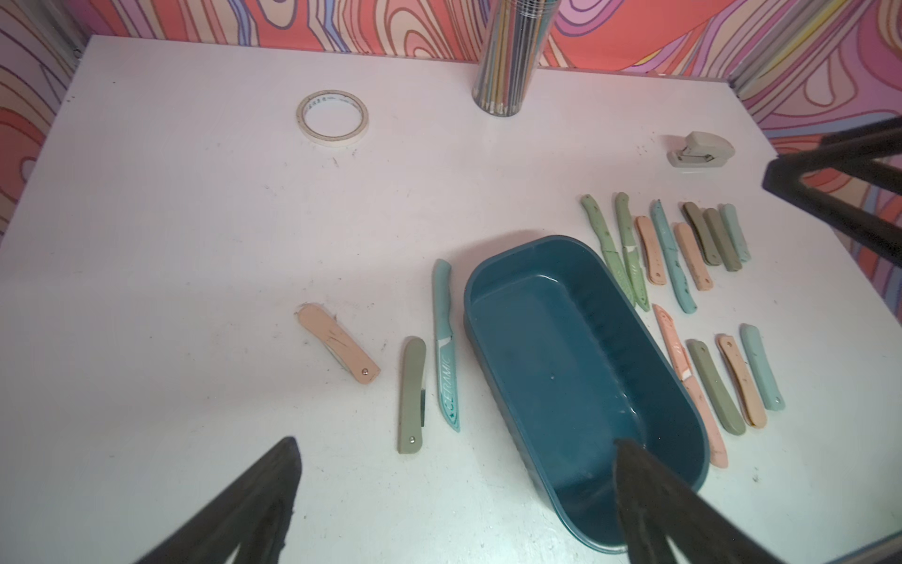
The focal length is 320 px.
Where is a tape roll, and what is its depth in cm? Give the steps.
Position in the image: (321, 97)
Opposite edges: (297, 118), (368, 118)
Apparent span = 368 - 297 = 71 px
Actual span ≈ 9.1 cm
Depth = focal length × actual span / apparent span = 320 × 9.1 / 71 = 41.0 cm
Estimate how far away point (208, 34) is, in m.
0.45
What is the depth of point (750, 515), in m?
0.31
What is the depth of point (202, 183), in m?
0.36
